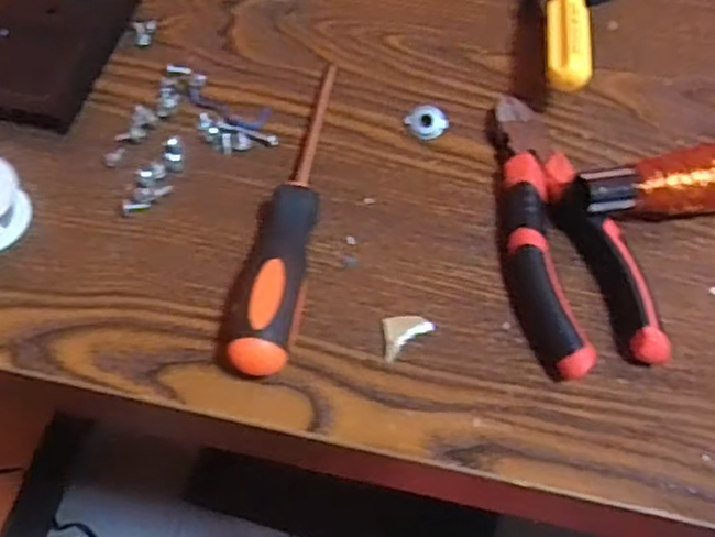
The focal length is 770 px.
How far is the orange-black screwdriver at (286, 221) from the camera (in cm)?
36.0
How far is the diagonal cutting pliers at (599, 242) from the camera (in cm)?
36.5
